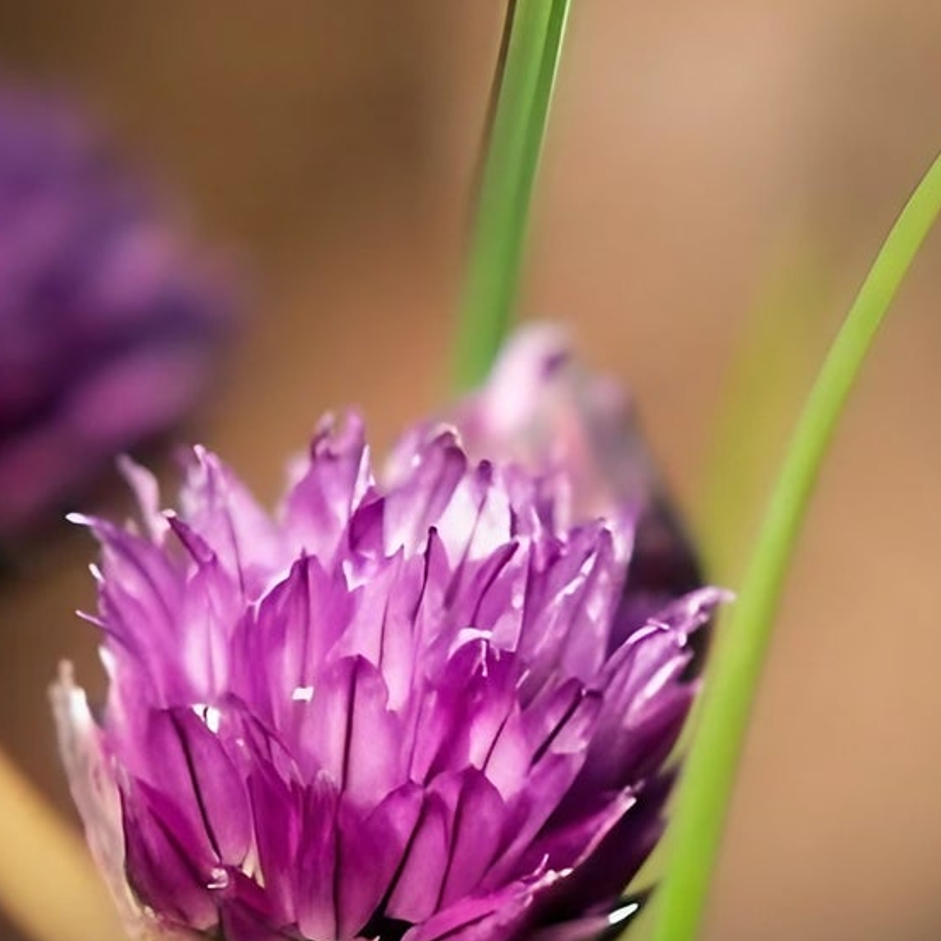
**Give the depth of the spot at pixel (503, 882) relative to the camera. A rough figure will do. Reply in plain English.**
The camera sees the spot at pixel (503, 882) at a depth of 24 cm.

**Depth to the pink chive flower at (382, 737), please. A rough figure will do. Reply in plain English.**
The distance from the camera to the pink chive flower at (382, 737) is 24 cm.

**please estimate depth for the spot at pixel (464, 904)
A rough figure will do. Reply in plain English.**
The range from the camera to the spot at pixel (464, 904) is 24 cm.

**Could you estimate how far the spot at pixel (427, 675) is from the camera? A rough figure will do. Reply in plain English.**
The range from the camera to the spot at pixel (427, 675) is 23 cm.

